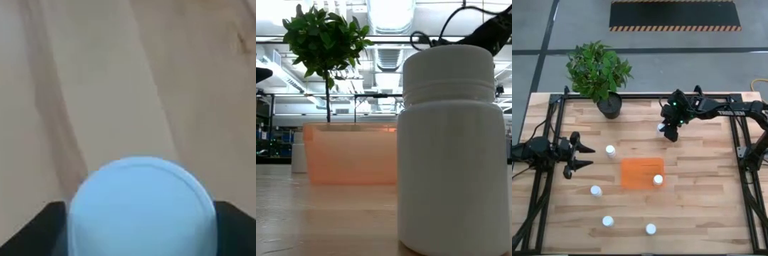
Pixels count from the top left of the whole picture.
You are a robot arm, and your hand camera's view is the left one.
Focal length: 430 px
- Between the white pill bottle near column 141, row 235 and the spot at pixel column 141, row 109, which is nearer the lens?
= white pill bottle near column 141, row 235
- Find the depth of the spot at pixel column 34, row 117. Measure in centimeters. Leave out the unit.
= 20.9
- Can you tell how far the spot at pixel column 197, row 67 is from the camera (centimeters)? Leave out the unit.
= 20.9
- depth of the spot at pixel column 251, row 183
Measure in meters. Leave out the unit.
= 0.188
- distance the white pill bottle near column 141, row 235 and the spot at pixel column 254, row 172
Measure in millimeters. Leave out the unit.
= 103
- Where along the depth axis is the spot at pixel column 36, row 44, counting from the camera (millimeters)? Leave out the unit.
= 223
